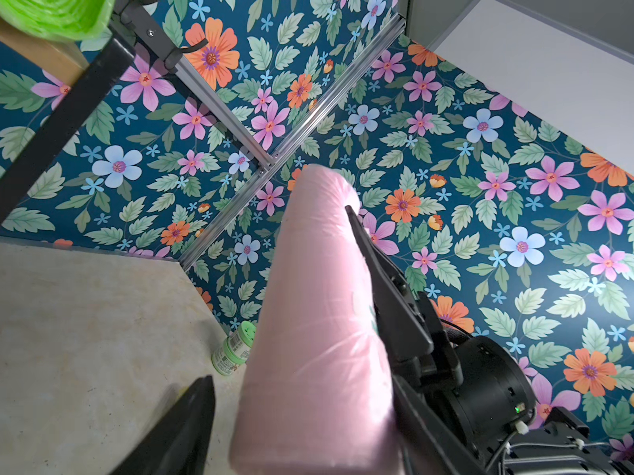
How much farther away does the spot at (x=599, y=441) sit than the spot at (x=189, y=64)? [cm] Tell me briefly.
Approximately 15.8 cm.
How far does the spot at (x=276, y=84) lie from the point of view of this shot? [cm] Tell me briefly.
62.4 cm from the camera.
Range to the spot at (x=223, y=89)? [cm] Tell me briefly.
Around 53.5 cm.
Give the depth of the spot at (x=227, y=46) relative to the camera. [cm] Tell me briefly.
About 48.4 cm from the camera.
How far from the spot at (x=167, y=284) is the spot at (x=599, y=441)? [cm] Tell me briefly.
My estimate is 102.8 cm.
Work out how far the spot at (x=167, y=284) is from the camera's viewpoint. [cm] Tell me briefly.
It's roughly 67.1 cm from the lens.
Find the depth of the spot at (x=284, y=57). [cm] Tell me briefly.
Estimated at 58.6 cm.
